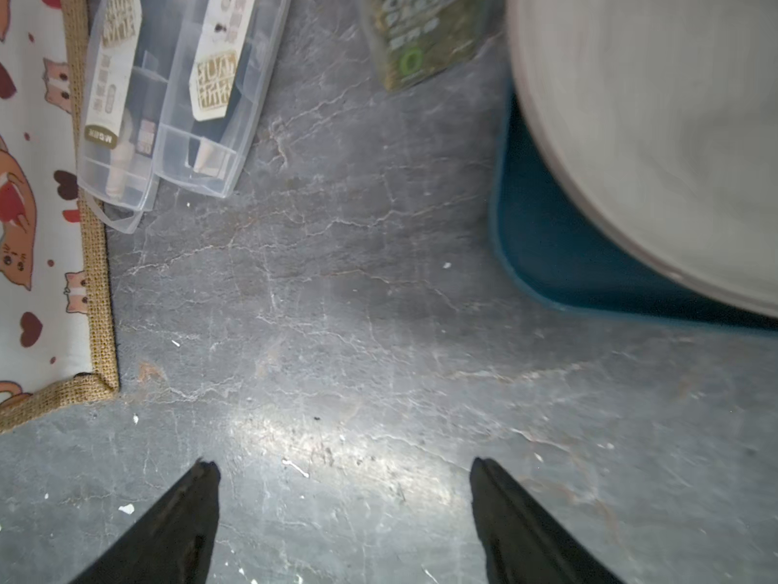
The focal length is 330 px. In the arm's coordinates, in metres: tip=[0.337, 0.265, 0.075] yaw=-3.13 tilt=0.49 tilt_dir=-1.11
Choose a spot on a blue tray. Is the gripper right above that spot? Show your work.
Blue tray: pixel (564, 262)
Going straight down, the gripper lands at: (377, 399)
Offset right in the picture ≈ 0.077 m
Offset up in the picture ≈ 0.061 m
Picture right, in the arm's axes = (cos(yaw), sin(yaw)) = (cos(-3.13), sin(-3.13)) = (-1.000, -0.012)
Picture up, in the arm's axes = (-sin(yaw), cos(yaw)) = (0.012, -1.000)
Move = offset right × picture right + offset up × picture up = 0.077 × (-1.000, -0.012) + 0.061 × (0.012, -1.000) = (-0.076, -0.062) m
Goal = tip + move = (0.337, 0.265) + (-0.076, -0.062) = (0.261, 0.203) m
Length of the move = √((-0.076)² + (-0.062)²) = 0.098 m
Lined up (within 0.02 m)? 0.098 ≥ 0.02, so no
